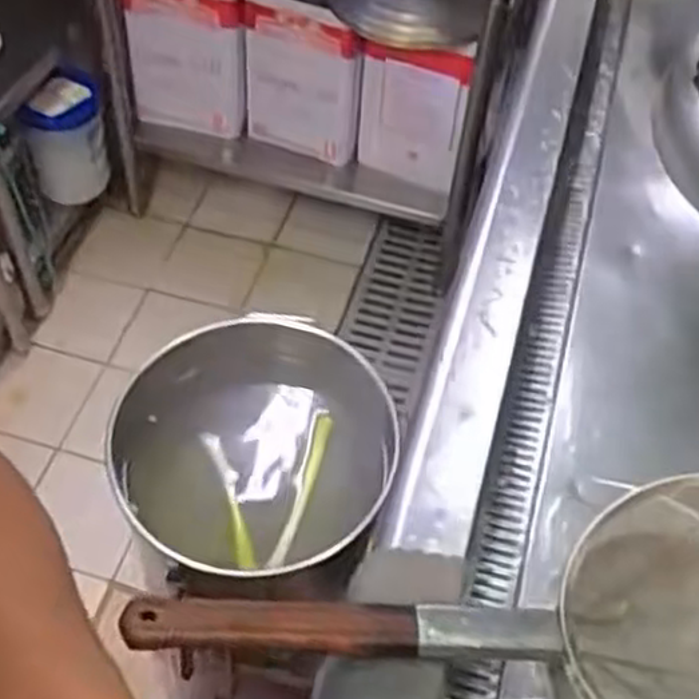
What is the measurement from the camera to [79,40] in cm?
175.6

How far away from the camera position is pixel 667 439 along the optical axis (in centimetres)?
92.0

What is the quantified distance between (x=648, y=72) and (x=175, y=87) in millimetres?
965

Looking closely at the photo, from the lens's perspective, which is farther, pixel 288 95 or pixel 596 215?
pixel 288 95

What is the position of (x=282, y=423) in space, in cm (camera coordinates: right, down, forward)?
(-7.4, 8.1, 105.9)

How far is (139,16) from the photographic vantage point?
1.741 m

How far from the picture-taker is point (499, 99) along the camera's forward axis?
1.619m

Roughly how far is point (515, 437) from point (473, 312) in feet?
0.421

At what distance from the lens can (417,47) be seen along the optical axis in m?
1.596

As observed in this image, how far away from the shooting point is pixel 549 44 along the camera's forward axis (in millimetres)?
1468

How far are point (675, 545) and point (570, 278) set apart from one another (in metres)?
0.323

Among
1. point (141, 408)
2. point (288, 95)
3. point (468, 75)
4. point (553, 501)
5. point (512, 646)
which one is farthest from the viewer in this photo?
point (288, 95)

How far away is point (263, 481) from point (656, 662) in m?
0.451

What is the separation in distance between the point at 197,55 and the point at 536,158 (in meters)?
0.936

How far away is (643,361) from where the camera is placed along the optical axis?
0.953 m

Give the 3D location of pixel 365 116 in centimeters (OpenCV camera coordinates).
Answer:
(3.0, -43.4, 175.4)

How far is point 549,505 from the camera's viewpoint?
0.876 meters

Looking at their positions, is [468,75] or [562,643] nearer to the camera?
[562,643]

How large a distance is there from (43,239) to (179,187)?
299 mm

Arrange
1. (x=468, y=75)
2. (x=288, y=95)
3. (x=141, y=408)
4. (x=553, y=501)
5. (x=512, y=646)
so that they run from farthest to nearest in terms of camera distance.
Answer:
1. (x=288, y=95)
2. (x=468, y=75)
3. (x=141, y=408)
4. (x=553, y=501)
5. (x=512, y=646)

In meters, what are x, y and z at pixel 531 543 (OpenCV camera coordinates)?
(0.161, 0.171, 0.853)

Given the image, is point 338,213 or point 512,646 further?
point 338,213

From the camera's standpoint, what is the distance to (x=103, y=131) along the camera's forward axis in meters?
1.781
